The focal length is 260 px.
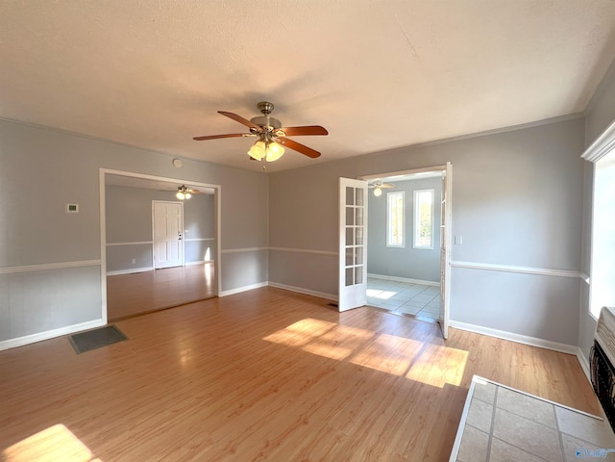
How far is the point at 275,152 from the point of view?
2.40 meters

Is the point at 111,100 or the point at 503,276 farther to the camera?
the point at 503,276

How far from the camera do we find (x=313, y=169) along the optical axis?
5.11 meters

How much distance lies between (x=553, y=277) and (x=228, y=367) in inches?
145

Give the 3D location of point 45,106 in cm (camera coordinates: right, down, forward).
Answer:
(-262, -125, 258)

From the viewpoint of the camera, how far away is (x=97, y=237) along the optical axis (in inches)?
142

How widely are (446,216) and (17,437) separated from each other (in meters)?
4.31

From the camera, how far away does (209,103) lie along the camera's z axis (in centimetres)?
249

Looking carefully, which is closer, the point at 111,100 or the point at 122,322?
the point at 111,100

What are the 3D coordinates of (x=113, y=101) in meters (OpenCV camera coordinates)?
(-1.85, -1.24, 2.47)

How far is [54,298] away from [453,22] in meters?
4.88

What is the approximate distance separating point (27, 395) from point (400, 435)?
300 centimetres

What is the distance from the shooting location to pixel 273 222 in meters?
5.85

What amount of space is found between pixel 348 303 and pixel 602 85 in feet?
12.1

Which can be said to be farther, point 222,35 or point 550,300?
point 550,300

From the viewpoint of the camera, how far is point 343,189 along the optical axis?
418 cm

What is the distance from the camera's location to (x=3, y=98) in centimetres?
242

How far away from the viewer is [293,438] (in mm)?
1729

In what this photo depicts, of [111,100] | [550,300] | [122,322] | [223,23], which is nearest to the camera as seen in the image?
[223,23]

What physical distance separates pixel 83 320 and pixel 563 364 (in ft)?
18.7

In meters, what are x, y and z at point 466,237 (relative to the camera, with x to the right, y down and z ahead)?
(2.11, 0.08, 3.43)

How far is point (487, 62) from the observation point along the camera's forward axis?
6.13 ft

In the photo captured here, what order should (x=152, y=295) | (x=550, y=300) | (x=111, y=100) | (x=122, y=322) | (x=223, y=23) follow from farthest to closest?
(x=152, y=295) > (x=122, y=322) > (x=550, y=300) > (x=111, y=100) > (x=223, y=23)
